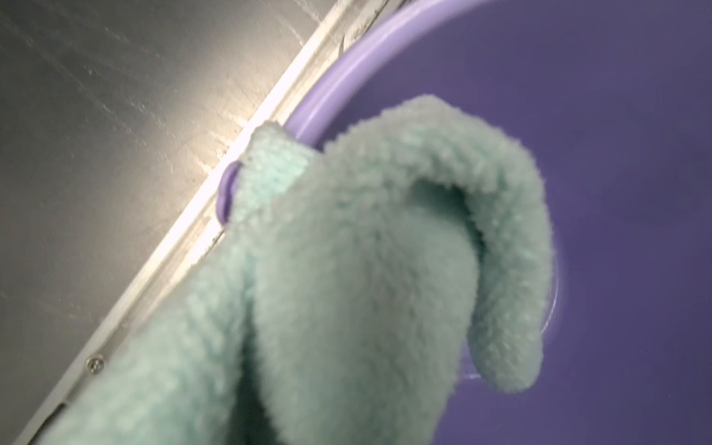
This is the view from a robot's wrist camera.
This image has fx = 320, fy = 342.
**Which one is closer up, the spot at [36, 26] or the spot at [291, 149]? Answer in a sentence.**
The spot at [291, 149] is closer to the camera.

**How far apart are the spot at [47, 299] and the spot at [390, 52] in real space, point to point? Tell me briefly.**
approx 0.278 m

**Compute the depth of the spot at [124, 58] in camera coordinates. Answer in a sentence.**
Its depth is about 0.219 m.

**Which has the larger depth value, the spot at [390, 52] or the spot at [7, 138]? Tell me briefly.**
The spot at [7, 138].

